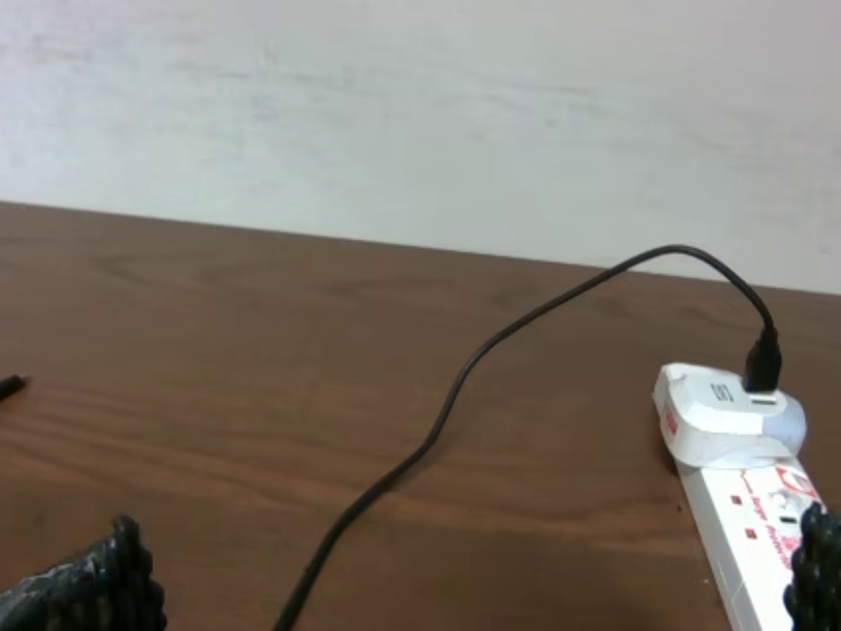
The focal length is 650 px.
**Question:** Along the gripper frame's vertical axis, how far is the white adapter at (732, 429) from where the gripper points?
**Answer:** 98 mm down.

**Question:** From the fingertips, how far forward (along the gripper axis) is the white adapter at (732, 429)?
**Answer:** 208 mm.

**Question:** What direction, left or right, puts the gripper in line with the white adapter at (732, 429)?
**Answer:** Right.

